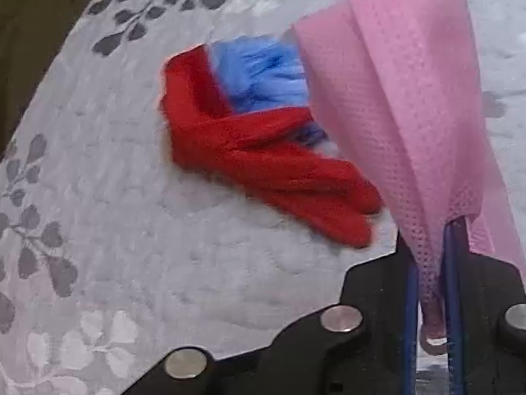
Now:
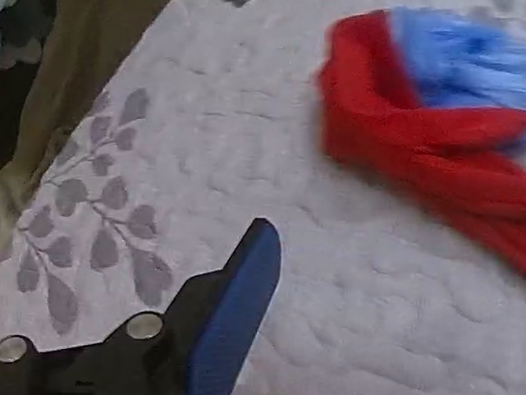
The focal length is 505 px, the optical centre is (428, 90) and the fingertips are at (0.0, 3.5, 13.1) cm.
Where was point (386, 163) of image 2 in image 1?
[211, 162]
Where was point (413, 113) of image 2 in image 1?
[223, 121]
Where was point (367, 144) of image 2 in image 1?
[194, 150]
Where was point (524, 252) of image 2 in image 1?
[321, 216]
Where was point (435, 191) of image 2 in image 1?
[249, 178]
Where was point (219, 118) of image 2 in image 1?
[98, 147]
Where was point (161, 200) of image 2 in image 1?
[63, 217]
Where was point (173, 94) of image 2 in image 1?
[64, 134]
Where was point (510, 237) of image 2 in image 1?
[309, 206]
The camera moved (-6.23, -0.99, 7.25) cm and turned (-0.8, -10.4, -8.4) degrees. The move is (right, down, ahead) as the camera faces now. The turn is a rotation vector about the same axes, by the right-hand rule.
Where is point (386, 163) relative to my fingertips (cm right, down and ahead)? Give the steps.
In image 1: (211, 162)
Lens distortion: too large to triangulate
Estimated depth ≈ 22.6 cm
Right of the camera = (x - centre x) × depth / focal length = (386 - 428) × 22.6 / 505 = -1.9 cm
Down from the camera = (y - centre y) × depth / focal length = (163 - 90) × 22.6 / 505 = 3.3 cm
Offset = (right, down, depth) - fingertips = (-1.9, 3.3, 22.6) - (0.0, 3.5, 13.1) = (-1.9, -0.2, 9.5) cm
Between the fingers? no
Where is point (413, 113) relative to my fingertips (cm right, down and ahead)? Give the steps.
In image 1: (223, 121)
Lens distortion: too large to triangulate
Estimated depth ≈ 22.0 cm
Right of the camera = (x - centre x) × depth / focal length = (413 - 428) × 22.0 / 505 = -0.7 cm
Down from the camera = (y - centre y) × depth / focal length = (113 - 90) × 22.0 / 505 = 1.0 cm
Offset = (right, down, depth) - fingertips = (-0.7, 1.0, 22.0) - (0.0, 3.5, 13.1) = (-0.7, -2.5, 8.9) cm
Between the fingers? no
